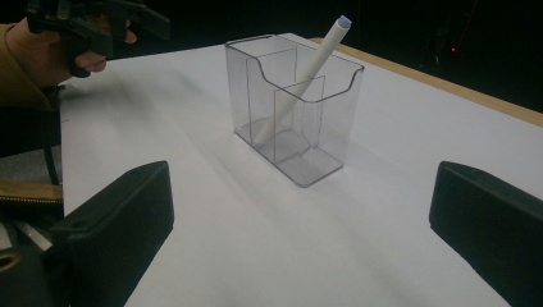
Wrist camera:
Q1. Find out if the spot at pixel 242,172 is farther than 10 cm from the camera
Yes or no?
A1. Yes.

Q2. How far from the spot at pixel 407,224 is the spot at pixel 117,140? (in cm) Digits only.
A2. 30.5

Q3. distance from the spot at pixel 270,85 to the spot at pixel 242,172? (in cm) Digits only.
A3. 9.0

